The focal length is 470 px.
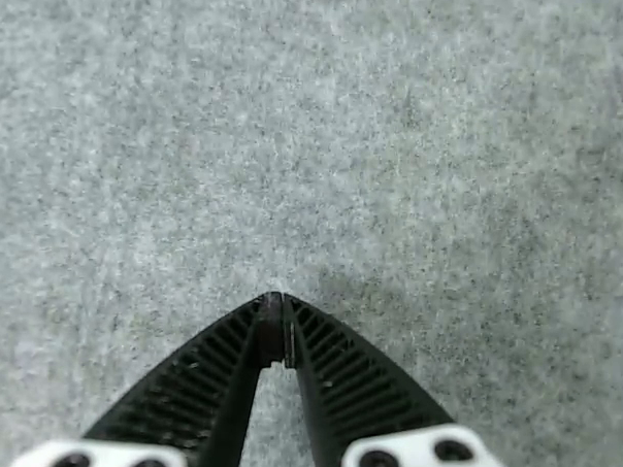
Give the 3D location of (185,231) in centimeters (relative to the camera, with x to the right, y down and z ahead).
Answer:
(-3.9, -0.1, 14.4)

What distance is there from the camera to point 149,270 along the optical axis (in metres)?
0.143

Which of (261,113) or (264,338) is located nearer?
(264,338)

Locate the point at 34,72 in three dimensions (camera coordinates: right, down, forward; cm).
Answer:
(-9.3, -5.4, 15.6)

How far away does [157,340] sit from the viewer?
14.0 centimetres

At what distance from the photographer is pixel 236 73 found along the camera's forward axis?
0.150 m

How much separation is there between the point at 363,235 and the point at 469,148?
41 millimetres

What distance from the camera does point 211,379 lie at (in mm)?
93

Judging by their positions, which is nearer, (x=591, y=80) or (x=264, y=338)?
(x=264, y=338)

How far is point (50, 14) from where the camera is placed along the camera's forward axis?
15.8 cm

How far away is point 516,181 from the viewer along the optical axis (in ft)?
0.454

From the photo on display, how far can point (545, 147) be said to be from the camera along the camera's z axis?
0.140 m

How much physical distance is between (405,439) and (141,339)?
0.307ft

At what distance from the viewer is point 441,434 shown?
0.075 metres

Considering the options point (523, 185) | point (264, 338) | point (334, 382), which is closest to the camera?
point (334, 382)

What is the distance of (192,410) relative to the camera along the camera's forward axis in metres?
0.085

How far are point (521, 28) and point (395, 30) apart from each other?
0.124ft

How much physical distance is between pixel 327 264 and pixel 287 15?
0.268ft

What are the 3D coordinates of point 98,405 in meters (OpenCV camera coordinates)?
(-0.063, 0.051, 0.139)

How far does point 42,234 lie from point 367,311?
0.105 metres

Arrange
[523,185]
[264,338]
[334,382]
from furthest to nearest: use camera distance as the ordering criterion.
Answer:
[523,185] → [264,338] → [334,382]

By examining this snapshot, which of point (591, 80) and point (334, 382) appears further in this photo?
point (591, 80)

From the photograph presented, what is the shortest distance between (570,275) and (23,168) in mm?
170
